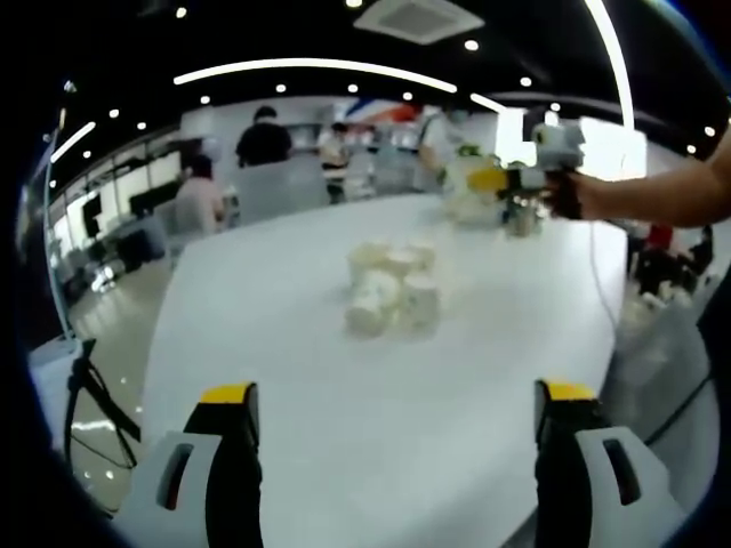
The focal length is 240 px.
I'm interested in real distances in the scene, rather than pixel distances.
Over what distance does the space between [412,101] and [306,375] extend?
619.7 cm

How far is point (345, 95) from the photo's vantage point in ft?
13.102

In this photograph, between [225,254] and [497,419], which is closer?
[497,419]

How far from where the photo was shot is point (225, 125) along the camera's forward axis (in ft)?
10.099

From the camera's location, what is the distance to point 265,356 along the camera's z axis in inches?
12.13

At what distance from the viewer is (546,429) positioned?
0.197 ft

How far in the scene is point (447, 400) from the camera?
25.7 centimetres

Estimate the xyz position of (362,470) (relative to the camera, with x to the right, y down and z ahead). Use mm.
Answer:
(-27, 184, 182)

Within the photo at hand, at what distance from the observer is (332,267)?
21.62 inches

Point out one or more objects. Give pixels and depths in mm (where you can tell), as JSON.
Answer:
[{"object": "tripod", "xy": [91, 388]}, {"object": "white table", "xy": [343, 400], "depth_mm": 258}]

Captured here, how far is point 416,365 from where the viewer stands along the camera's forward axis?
30.7cm

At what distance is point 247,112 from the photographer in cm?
320.5

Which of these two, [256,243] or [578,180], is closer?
[578,180]

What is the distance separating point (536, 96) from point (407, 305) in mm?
5432

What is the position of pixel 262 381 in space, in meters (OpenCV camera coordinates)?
(-0.168, 0.132, 0.268)

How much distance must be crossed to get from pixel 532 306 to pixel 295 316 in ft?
1.448

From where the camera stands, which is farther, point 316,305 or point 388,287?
point 316,305

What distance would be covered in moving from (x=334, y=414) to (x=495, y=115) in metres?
6.126
